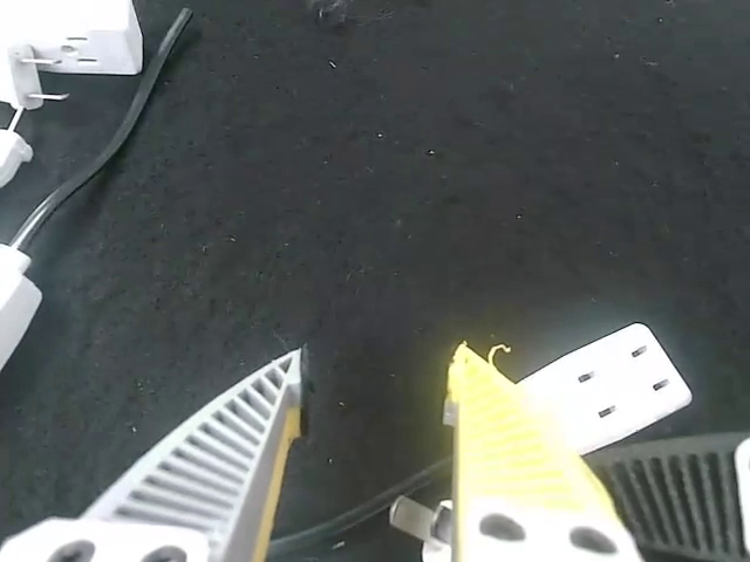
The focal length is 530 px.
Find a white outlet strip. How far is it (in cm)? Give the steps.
Position in the image: (602, 386)
Endpoints: (558, 416), (668, 357)
Size in the image = √((668 − 558)² + (416 − 357)²) = 125 px
Real size ≈ 4.2 cm
Depth = focal length × real size ÷ size in the image = 530 × 4.2 ÷ 125 = 17.8 cm
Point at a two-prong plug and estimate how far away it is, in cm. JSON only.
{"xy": [22, 80], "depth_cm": 20.0}
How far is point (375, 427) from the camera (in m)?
0.173
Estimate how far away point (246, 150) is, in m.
0.215
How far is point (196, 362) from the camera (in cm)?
17.5
